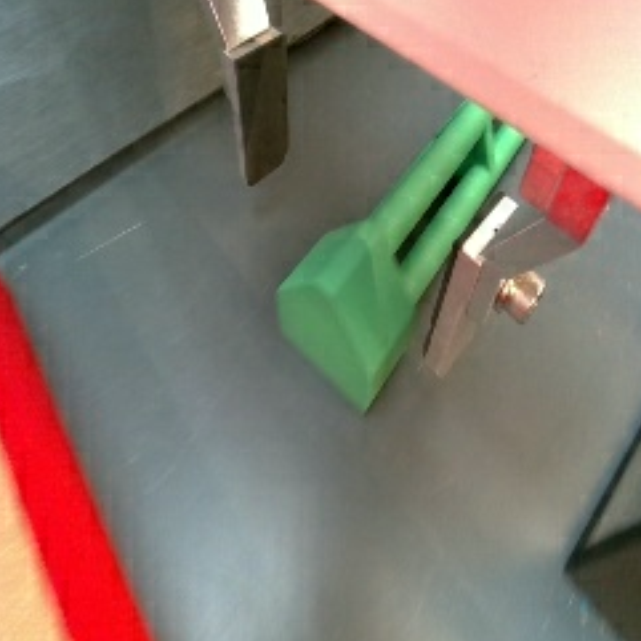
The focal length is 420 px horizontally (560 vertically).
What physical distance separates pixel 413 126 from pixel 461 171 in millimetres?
38

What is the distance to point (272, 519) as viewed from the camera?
0.426 ft

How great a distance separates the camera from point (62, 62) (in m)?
0.174

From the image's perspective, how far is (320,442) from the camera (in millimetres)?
140

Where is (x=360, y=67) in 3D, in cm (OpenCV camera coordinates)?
(2.2, -10.3, 22.7)

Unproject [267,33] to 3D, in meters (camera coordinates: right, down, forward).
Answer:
(-0.020, -0.081, 0.156)

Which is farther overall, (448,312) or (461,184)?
(461,184)

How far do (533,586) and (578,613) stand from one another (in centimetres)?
1.3

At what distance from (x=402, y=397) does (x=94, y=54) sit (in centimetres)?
17.0

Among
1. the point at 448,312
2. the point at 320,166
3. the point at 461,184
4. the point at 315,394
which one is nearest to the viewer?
the point at 448,312

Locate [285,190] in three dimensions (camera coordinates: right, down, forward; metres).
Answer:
(-0.016, -0.044, 0.189)

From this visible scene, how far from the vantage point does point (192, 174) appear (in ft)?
0.636

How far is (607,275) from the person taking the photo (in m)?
0.169

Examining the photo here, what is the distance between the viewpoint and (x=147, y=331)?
0.520 ft

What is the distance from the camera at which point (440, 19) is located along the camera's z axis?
0.221 ft

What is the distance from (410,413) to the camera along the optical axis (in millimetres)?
144

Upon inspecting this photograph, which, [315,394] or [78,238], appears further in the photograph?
[78,238]

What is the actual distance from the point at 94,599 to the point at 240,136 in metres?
0.126

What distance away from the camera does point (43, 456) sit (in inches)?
4.34

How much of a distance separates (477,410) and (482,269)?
51 mm

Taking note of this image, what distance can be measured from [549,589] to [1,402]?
0.155 metres

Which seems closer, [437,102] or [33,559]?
[33,559]

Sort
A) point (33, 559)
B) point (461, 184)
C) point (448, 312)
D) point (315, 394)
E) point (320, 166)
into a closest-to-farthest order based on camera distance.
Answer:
point (33, 559)
point (448, 312)
point (315, 394)
point (461, 184)
point (320, 166)
